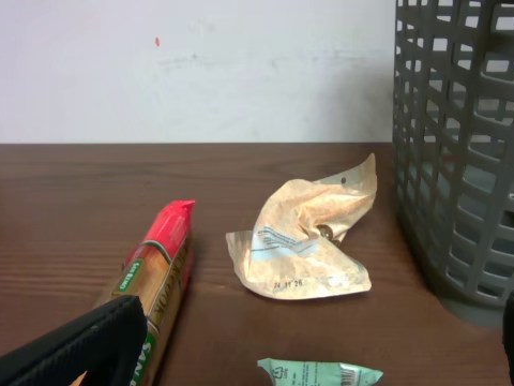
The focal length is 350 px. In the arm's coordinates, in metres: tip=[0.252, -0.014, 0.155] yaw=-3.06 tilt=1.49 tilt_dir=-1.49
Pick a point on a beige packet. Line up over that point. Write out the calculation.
Beige packet: pixel (292, 266)
Where the gripper would land: below the picture
Error right in the picture ≈ -0.010 m
Error up in the picture ≈ 0.161 m
Picture right, in the arm's axes = (cos(yaw), sin(yaw)) = (cos(-3.06), sin(-3.06)) = (-0.997, -0.082)
Picture up, in the arm's axes = (-sin(yaw), cos(yaw)) = (0.082, -0.997)
Move = error right × picture right + error up × picture up = -0.010 × (-0.997, -0.082) + 0.161 × (0.082, -0.997) = (0.023, -0.160) m
Target = tip + move = (0.252, -0.014) + (0.023, -0.160) = (0.275, -0.174) m
Length of the move = √(0.023² + (-0.160)²) = 0.162 m
Lined up before moving (within 0.02 m)? 0.162 ≥ 0.02, so no
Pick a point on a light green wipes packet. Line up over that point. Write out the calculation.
Light green wipes packet: pixel (307, 370)
Where the gripper would land: below the picture
Error right in the picture ≈ 0.003 m
Error up in the picture ≈ 0.070 m
Picture right, in the arm's axes = (cos(yaw), sin(yaw)) = (cos(-3.06), sin(-3.06)) = (-0.997, -0.082)
Picture up, in the arm's axes = (-sin(yaw), cos(yaw)) = (0.082, -0.997)
Move = error right × picture right + error up × picture up = 0.003 × (-0.997, -0.082) + 0.070 × (0.082, -0.997) = (0.003, -0.070) m
Target = tip + move = (0.252, -0.014) + (0.003, -0.070) = (0.255, -0.084) m
Length of the move = √(0.003² + (-0.070)²) = 0.070 m
Lined up before moving (within 0.02 m)? 0.070 ≥ 0.02, so no
